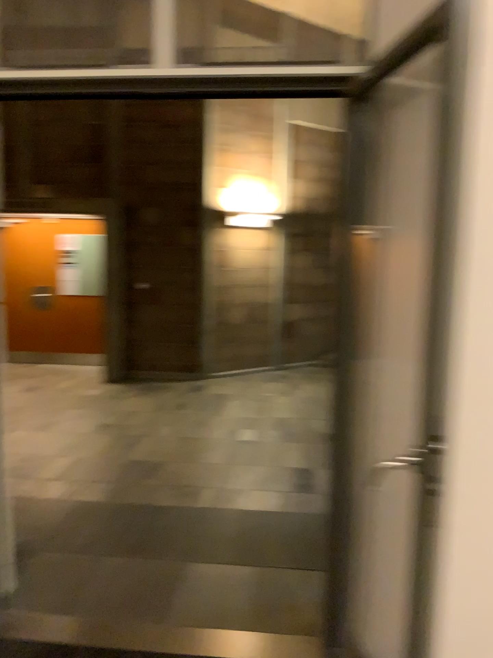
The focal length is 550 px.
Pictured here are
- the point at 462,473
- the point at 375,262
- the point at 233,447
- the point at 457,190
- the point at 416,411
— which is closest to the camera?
the point at 457,190

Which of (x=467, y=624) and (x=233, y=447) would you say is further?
(x=233, y=447)

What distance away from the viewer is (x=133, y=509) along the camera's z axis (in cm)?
334

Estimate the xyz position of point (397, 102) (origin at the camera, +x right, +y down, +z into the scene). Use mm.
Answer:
(497, -740, 1814)

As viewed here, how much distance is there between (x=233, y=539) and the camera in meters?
2.98

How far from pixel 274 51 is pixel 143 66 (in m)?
0.47

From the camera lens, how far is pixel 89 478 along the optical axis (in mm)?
3840

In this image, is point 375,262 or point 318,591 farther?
point 318,591

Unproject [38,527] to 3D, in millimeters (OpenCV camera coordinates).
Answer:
(-1184, 1131, 3111)

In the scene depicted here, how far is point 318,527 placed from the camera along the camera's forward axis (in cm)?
311

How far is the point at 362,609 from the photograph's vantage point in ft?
6.90

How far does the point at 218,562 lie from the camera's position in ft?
9.01

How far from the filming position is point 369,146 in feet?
6.09

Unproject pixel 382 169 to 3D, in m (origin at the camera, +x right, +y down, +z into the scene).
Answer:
(0.46, -0.54, 1.87)

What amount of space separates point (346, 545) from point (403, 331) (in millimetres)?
921

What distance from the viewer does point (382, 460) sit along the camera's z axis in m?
1.93

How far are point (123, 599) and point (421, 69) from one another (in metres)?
2.40

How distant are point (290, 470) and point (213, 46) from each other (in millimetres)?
2908

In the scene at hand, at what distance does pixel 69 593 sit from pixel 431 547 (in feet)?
5.73

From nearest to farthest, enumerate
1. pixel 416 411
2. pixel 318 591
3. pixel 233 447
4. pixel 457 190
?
pixel 457 190 → pixel 416 411 → pixel 318 591 → pixel 233 447

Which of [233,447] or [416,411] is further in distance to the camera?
[233,447]

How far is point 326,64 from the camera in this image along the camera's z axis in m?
1.94

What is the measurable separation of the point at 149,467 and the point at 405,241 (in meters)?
2.86
